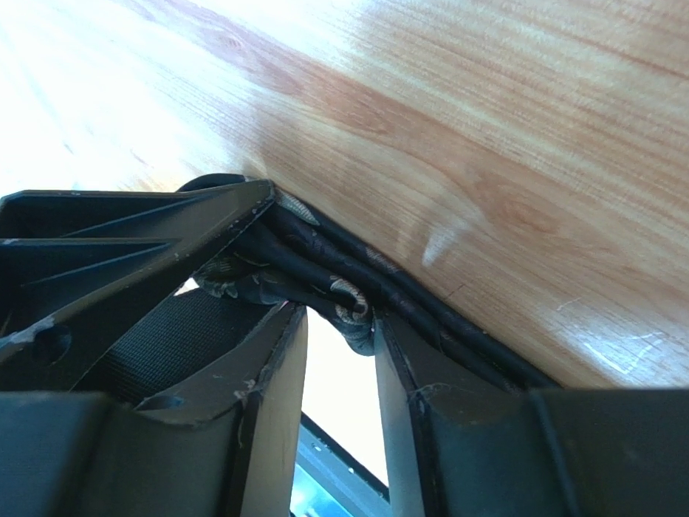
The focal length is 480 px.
proximity winner the spot at [577, 252] vs the spot at [597, 85]	The spot at [597, 85]
viewer distance to the spot at [29, 35]	23.7 centimetres
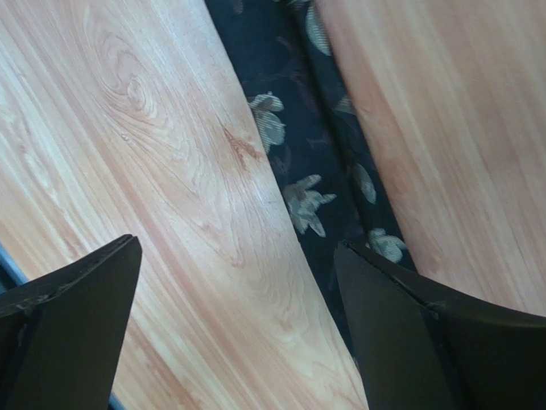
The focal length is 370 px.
proximity winner the spot at [123, 221] vs the spot at [401, 20]	The spot at [401, 20]
viewer distance to the spot at [89, 175]	21.3 centimetres
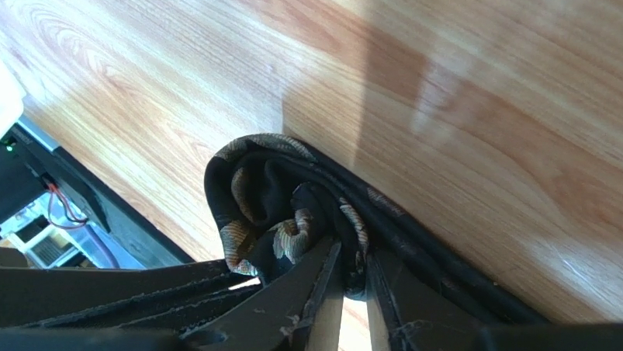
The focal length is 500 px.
proximity winner the spot at [492, 203] vs the spot at [43, 93]	The spot at [492, 203]
viewer distance to the spot at [445, 260]	12.7 centimetres
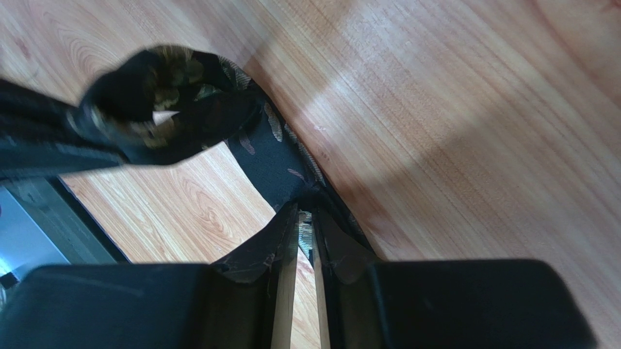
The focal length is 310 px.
proximity winner the spot at [168, 39] vs the spot at [599, 63]	The spot at [599, 63]
viewer distance to the spot at [429, 216]	12.7 centimetres
